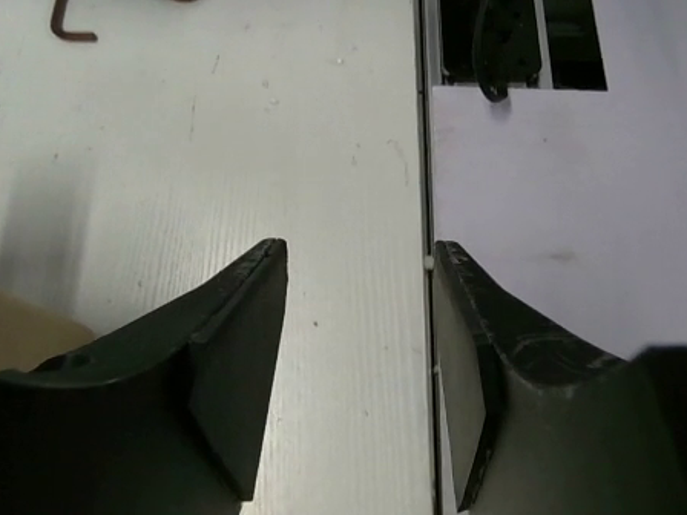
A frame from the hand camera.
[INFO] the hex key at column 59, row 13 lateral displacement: Left 9 inches.
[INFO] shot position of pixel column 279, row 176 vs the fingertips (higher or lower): Higher.
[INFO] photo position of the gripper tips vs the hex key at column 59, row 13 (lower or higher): Lower.
